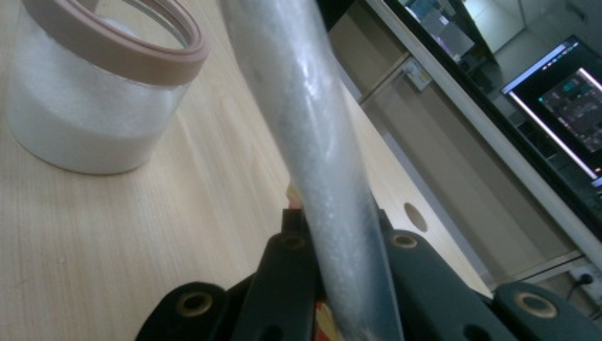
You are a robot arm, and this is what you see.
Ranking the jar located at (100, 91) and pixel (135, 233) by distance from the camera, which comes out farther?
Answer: From the camera's viewpoint, the farther of the jar located at (100, 91) and pixel (135, 233) is pixel (135, 233).
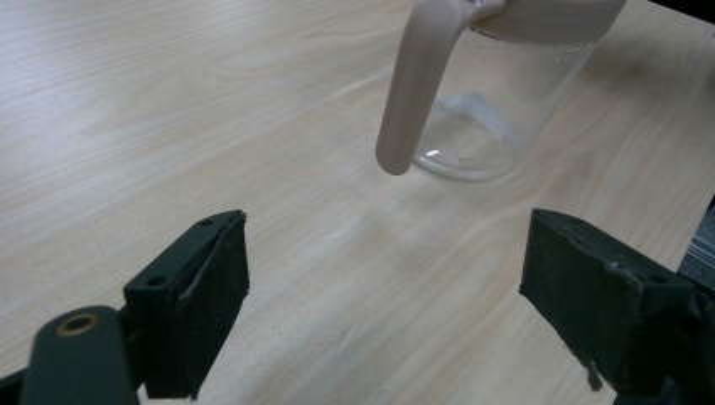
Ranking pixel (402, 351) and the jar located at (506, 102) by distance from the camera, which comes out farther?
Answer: From the camera's viewpoint, the farther of pixel (402, 351) and the jar located at (506, 102) is the jar located at (506, 102).
